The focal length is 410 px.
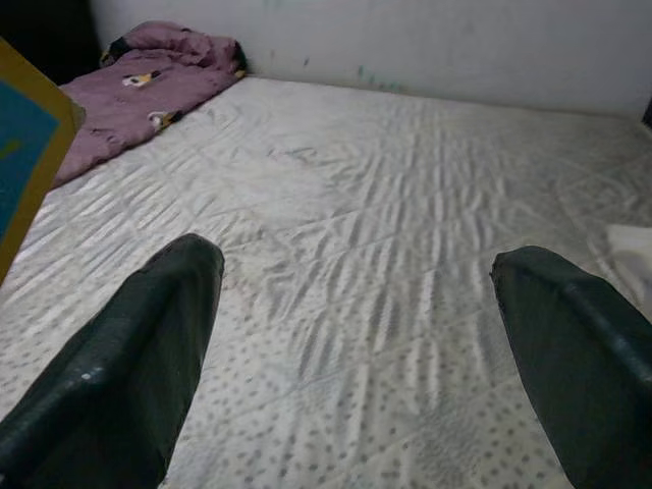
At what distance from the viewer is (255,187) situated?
2.700ft

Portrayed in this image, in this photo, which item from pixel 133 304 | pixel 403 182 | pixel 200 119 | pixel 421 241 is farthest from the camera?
pixel 200 119

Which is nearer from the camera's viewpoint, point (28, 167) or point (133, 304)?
point (133, 304)

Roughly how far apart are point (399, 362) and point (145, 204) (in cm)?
54.7

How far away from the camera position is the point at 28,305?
55.8cm

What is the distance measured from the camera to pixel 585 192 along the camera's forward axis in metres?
0.86

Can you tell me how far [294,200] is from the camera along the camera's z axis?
789 millimetres

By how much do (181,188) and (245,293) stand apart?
33.5 centimetres

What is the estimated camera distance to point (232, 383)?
469 millimetres

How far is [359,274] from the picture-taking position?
2.057 ft

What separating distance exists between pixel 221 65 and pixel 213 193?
724 mm

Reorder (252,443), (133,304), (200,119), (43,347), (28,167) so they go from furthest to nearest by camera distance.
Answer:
(200,119)
(43,347)
(252,443)
(28,167)
(133,304)

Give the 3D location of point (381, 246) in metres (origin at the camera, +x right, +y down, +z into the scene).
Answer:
(0.088, 0.009, 0.685)

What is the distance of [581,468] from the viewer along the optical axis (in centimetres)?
7.2

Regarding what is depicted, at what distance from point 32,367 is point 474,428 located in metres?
0.51

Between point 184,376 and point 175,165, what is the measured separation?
2.908 feet

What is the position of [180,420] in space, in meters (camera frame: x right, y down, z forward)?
(-0.028, 0.035, 0.079)

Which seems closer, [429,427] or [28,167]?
[28,167]

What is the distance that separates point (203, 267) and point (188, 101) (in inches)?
47.09

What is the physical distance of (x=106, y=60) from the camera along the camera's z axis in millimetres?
1440

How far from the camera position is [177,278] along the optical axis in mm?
75

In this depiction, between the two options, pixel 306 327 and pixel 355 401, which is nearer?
pixel 355 401

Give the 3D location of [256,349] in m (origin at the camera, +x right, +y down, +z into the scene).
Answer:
(-0.089, 0.134, 0.508)
